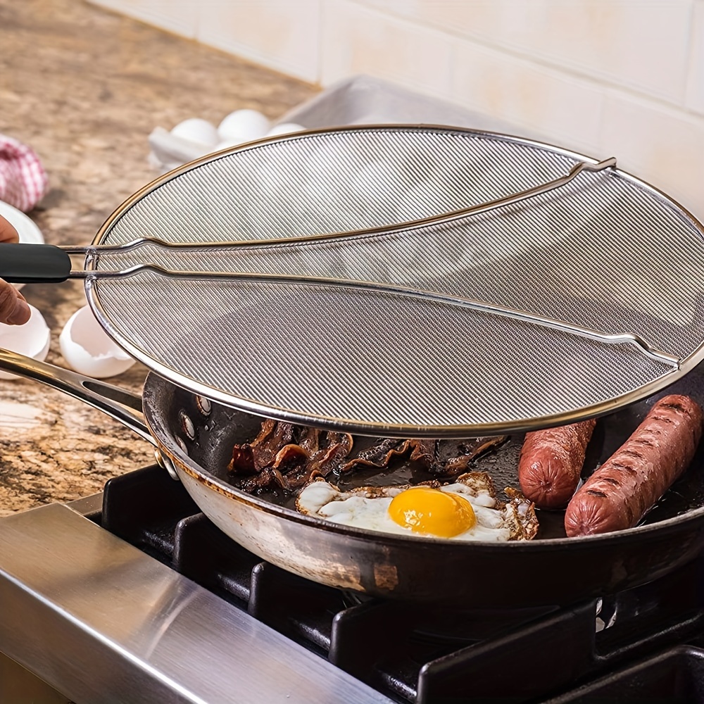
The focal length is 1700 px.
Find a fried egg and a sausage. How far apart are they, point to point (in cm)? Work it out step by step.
Fried egg: pixel (426, 510), depth: about 76.3 cm
Sausage: pixel (553, 463), depth: about 81.0 cm
Offset across the image: about 6.5 cm
Depth offset = 81.0 - 76.3 = 4.7 cm
Distance = sqrt(offset across the image^2 + depth offset^2) = sqrt(6.5^2 + 4.7^2) = 8.0 cm
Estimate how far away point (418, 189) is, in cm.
86.8
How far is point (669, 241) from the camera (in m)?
0.823
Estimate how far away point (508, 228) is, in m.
0.841
